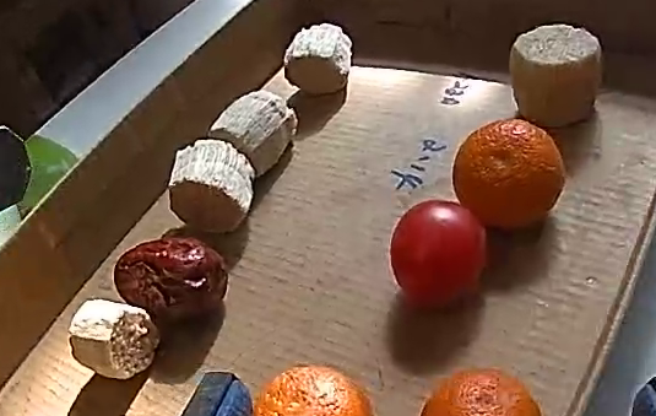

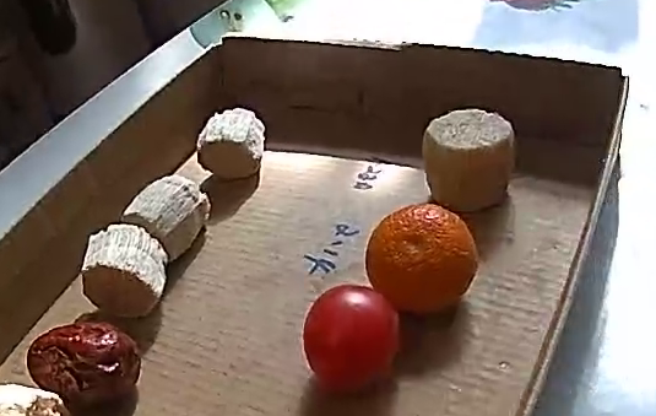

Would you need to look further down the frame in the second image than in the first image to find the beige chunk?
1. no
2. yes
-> 2. yes
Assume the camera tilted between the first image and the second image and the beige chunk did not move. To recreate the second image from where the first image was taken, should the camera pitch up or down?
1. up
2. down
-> 1. up
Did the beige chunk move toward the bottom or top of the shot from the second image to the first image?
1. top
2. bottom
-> 1. top
